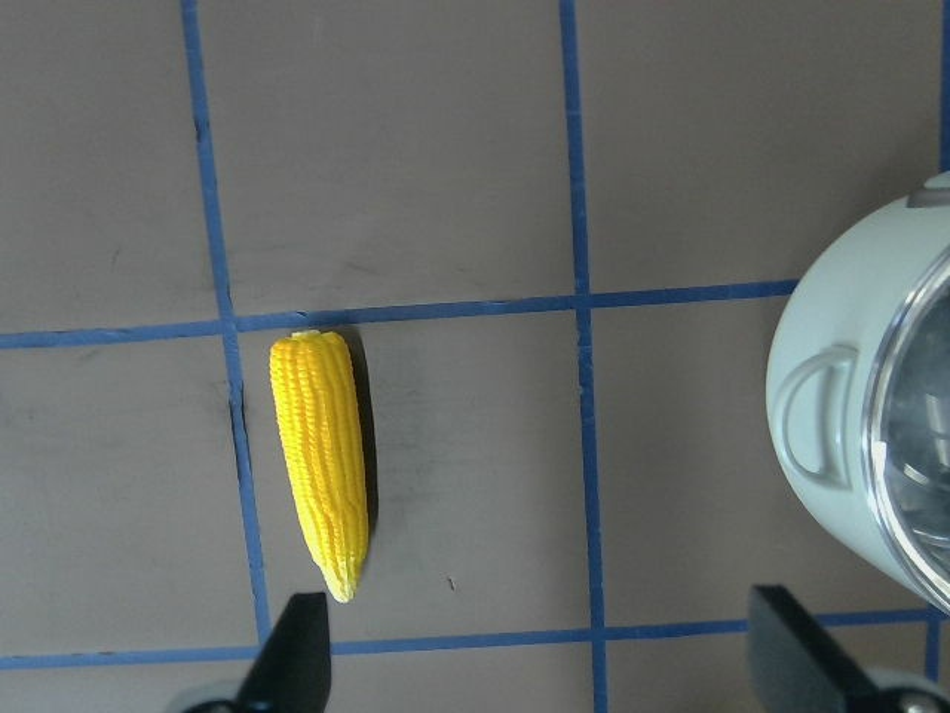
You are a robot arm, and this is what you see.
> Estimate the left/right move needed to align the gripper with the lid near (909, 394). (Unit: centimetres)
23.8 cm to the right.
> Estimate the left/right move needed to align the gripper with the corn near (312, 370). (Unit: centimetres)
11.6 cm to the left.
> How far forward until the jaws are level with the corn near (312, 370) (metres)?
0.268 m.
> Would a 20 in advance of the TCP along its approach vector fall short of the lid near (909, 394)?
No.
